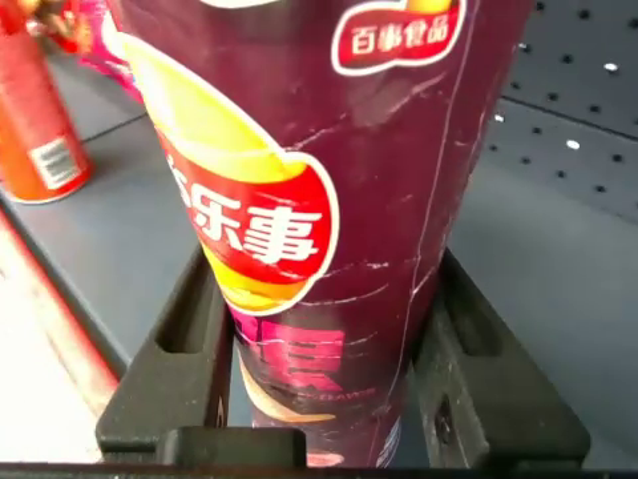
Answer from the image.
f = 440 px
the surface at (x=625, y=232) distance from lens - 299 millimeters
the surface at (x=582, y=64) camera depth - 283 millimeters
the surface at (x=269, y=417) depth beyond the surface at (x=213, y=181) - 54 millimeters
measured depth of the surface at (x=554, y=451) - 70 millimeters
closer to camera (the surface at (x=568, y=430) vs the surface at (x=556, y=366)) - the surface at (x=568, y=430)
